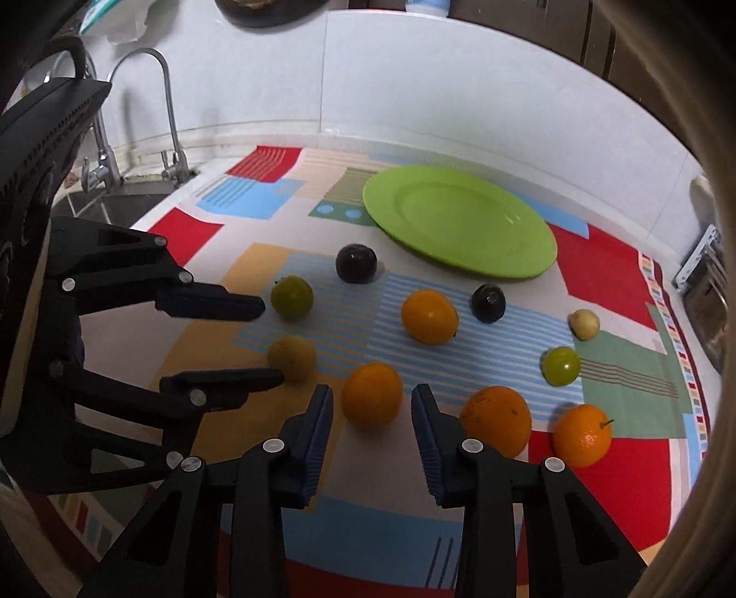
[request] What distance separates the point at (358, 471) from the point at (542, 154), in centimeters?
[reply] 42.7 centimeters
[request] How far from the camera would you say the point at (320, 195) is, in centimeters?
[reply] 29.8 centimeters
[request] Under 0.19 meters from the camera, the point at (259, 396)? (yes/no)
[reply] Yes
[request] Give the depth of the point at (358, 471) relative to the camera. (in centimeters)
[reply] 12.6 centimeters
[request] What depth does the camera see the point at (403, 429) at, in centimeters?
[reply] 14.3 centimeters
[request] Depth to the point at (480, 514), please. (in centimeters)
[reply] 4.9 centimeters
